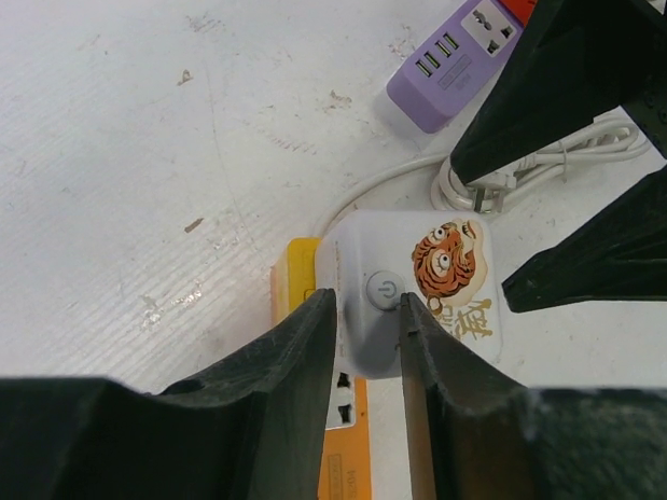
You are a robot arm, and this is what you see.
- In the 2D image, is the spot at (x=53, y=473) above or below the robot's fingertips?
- below
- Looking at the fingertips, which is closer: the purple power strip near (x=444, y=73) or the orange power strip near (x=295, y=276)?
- the orange power strip
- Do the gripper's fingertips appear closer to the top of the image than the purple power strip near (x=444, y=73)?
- no
